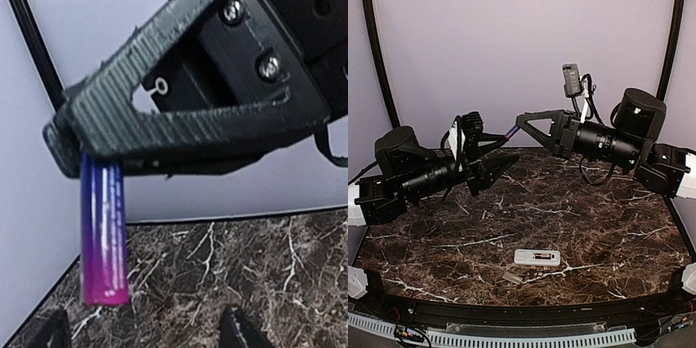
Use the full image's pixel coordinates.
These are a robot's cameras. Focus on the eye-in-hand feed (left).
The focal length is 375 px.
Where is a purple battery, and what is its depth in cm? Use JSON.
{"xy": [105, 239], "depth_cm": 7.7}
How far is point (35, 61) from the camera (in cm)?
89.0
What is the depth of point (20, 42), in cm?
86.1
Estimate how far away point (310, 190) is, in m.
0.742
